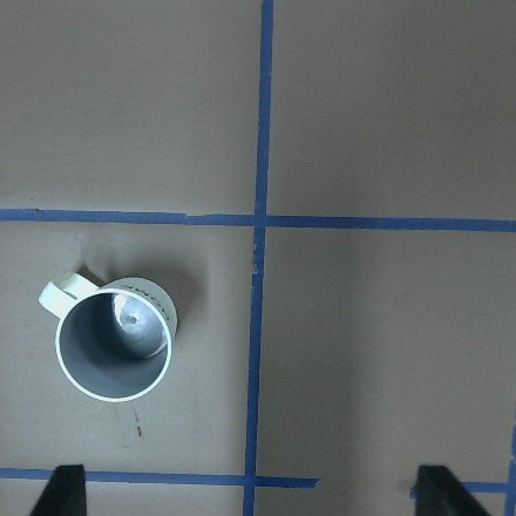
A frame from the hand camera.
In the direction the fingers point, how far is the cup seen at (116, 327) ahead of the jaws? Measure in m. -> 0.327
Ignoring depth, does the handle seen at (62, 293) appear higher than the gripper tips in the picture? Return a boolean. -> true
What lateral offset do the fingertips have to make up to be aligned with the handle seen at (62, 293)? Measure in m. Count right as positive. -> -0.120
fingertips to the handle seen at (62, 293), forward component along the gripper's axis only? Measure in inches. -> 9.7
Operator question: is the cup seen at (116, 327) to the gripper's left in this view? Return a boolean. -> true
